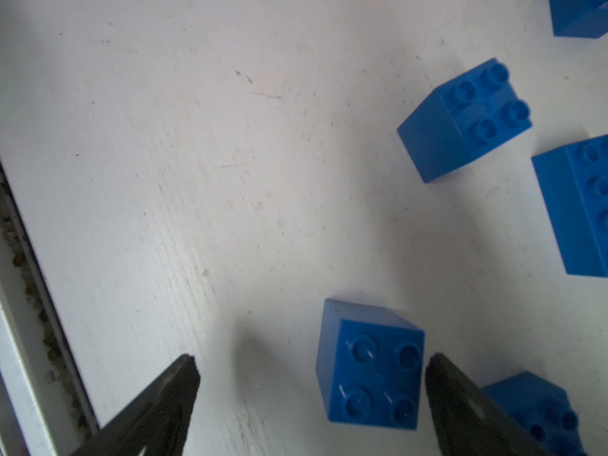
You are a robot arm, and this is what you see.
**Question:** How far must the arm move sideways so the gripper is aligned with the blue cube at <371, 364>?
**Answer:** 2.0 centimeters to the right

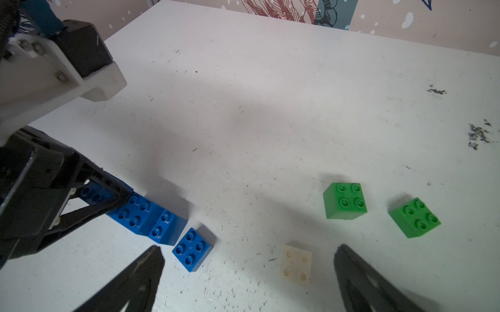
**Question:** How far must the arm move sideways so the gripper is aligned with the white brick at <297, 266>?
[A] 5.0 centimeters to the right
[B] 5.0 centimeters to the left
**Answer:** [A]

